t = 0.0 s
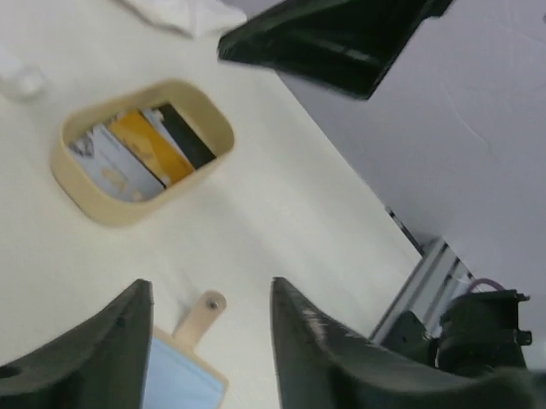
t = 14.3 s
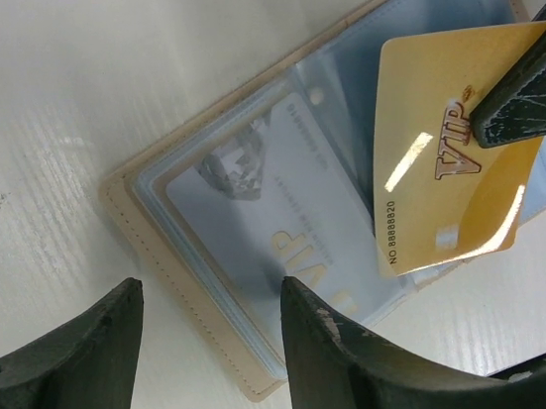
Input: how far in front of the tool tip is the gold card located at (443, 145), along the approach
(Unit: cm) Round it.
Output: about 3 centimeters
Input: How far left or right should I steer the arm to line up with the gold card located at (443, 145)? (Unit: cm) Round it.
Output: right by 7 centimeters
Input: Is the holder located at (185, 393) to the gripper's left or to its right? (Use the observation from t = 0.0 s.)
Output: left
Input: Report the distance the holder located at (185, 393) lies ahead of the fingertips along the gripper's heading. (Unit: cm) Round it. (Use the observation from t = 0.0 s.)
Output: about 3 centimeters
